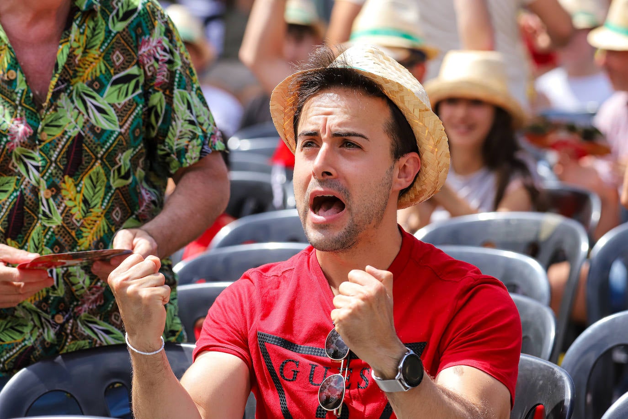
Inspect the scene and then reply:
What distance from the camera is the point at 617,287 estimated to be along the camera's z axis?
700 centimetres

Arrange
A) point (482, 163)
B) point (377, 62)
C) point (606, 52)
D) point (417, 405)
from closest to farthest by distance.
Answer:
point (417, 405)
point (377, 62)
point (482, 163)
point (606, 52)

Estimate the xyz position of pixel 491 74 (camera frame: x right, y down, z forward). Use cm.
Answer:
(98, -75, 834)

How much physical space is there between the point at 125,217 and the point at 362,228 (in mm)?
904

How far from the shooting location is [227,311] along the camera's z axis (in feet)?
13.1

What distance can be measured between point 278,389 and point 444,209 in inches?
173

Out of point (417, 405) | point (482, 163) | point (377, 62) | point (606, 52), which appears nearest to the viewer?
point (417, 405)

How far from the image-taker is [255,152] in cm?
1136

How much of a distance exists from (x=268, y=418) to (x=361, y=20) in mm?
5990

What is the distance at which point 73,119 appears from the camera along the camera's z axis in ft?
13.7

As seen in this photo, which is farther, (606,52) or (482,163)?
(606,52)

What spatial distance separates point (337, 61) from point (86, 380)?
3.69 ft

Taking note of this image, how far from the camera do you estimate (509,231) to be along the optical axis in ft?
23.2

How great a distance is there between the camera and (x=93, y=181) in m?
4.23

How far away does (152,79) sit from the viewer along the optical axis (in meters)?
4.39

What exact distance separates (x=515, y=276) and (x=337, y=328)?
2.73 m

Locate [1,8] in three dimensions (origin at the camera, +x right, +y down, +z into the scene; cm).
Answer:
(-87, -56, 421)

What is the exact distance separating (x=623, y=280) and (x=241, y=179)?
277cm

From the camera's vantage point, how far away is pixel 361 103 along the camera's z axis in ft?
12.7

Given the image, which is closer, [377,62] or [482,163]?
[377,62]

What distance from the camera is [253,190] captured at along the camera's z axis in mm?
9008

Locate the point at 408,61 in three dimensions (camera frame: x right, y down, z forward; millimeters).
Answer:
(545, -846, 8656)

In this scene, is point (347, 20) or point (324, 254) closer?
point (324, 254)
